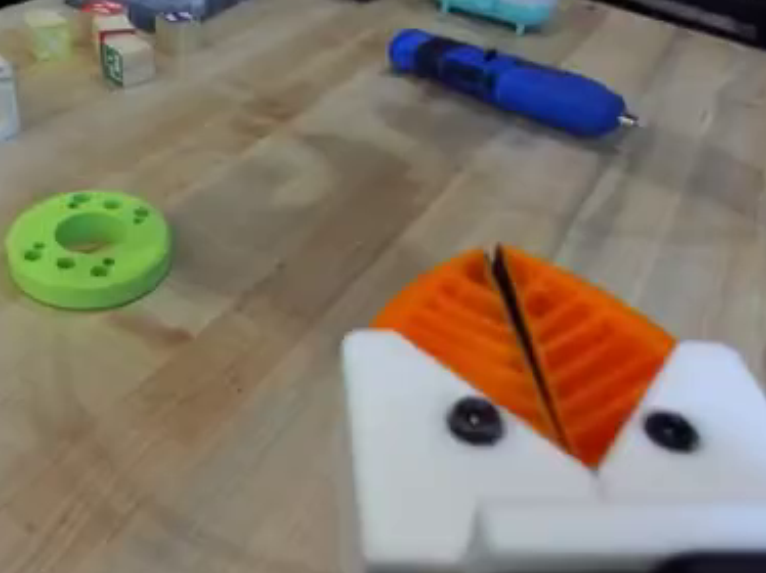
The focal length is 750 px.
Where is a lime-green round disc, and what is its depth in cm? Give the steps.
Pixel: (89, 242)
Edge pixels: (7, 249), (171, 249)
Size in the image = 171 - 7 = 164 px
Real size: about 8.6 cm
Depth = focal length * real size / size in the image = 750 * 8.6 / 164 = 39.3 cm
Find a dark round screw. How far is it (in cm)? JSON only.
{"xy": [476, 424], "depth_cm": 11.0}
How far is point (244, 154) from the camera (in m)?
0.54
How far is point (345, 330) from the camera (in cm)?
40.4
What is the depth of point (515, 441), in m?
0.11
